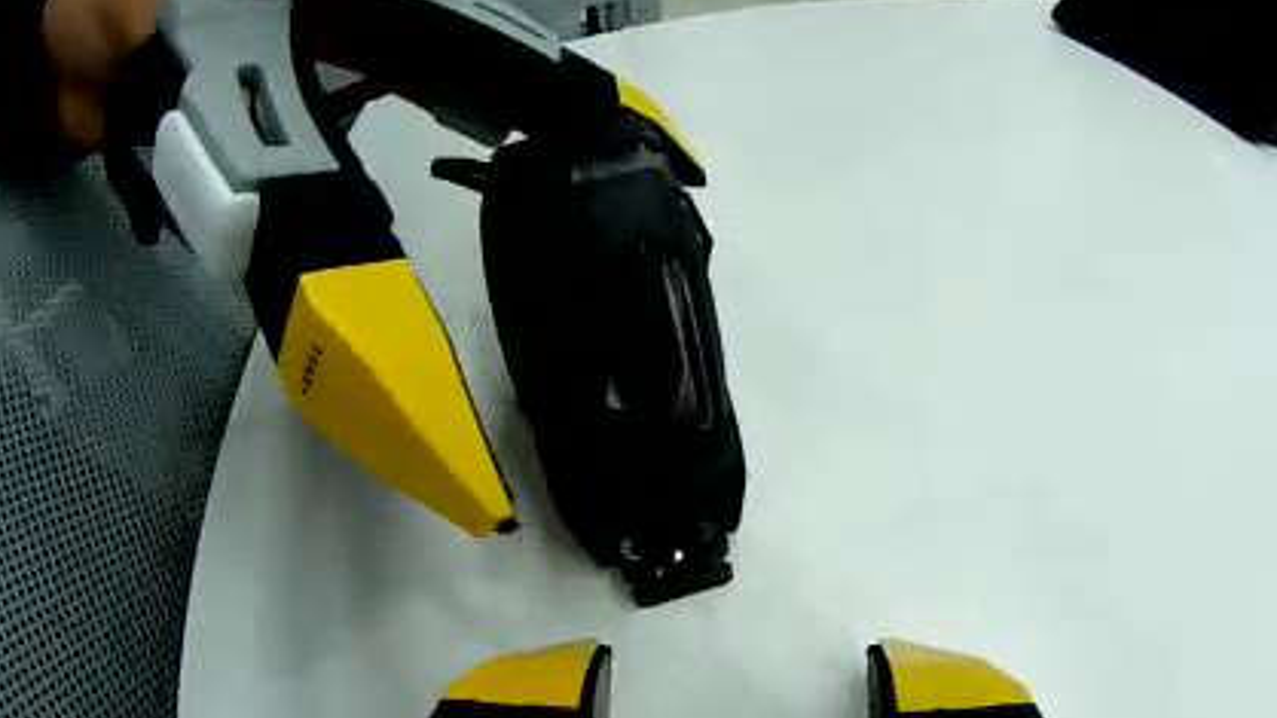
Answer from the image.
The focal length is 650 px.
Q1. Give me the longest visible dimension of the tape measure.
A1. Approximately 10.5 cm.

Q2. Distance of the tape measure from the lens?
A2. Maybe 12.1 cm.

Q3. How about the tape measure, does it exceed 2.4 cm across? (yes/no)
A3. Yes

